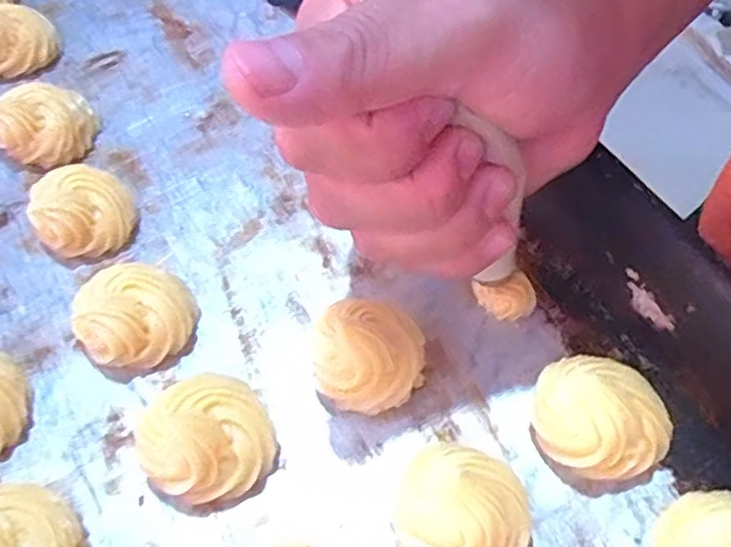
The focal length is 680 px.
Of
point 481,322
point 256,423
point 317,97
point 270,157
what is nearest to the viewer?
point 317,97

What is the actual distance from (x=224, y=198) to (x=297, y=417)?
102 millimetres

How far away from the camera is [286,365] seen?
235 mm

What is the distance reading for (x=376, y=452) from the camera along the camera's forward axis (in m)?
0.22

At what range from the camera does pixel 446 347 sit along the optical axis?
0.778 feet

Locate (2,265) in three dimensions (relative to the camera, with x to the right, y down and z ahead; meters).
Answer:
(-0.142, -0.003, 0.268)

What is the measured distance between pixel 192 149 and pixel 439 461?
17.7 centimetres

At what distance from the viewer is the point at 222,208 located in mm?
278

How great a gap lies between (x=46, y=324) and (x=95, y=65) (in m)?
0.14

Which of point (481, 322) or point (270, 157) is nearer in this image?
point (481, 322)

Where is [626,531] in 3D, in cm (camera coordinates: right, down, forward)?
(7.7, 7.6, 20.1)

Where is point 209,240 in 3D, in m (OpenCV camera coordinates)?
(-0.062, -0.013, 0.268)

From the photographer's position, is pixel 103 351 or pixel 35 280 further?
pixel 35 280

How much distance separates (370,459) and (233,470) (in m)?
0.04

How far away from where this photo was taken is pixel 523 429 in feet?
0.71

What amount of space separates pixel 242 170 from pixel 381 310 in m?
0.10

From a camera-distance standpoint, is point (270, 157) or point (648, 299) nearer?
point (648, 299)

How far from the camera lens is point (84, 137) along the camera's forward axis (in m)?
0.29

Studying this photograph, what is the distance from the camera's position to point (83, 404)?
23.4 cm

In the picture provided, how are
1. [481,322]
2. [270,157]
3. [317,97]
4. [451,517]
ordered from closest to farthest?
[317,97], [451,517], [481,322], [270,157]

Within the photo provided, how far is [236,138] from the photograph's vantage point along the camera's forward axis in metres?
0.30

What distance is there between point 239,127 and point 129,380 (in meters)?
0.12

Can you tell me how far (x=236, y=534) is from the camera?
0.681ft
